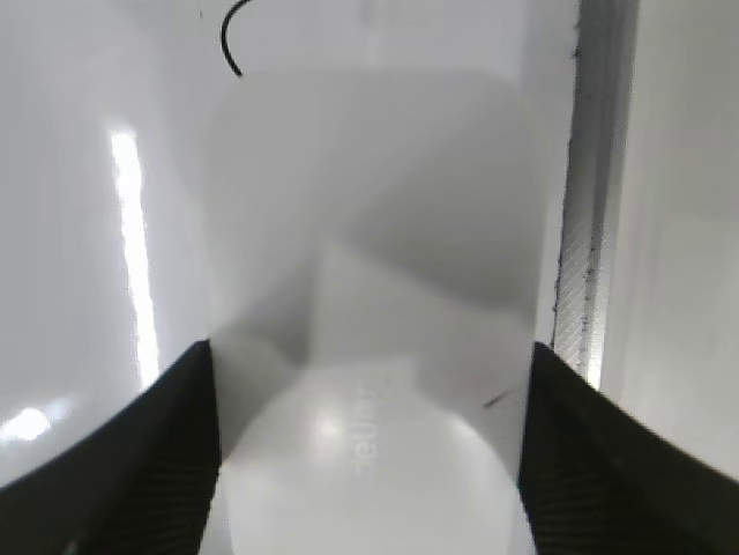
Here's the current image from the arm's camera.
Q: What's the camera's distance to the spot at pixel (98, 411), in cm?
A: 28 centimeters, roughly.
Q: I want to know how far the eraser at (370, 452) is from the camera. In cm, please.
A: About 12 centimeters from the camera.
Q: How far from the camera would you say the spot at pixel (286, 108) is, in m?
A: 0.10 meters.
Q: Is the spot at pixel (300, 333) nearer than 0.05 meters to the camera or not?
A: no
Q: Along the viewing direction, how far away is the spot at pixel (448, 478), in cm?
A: About 12 centimeters from the camera.
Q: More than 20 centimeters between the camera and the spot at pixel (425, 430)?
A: no
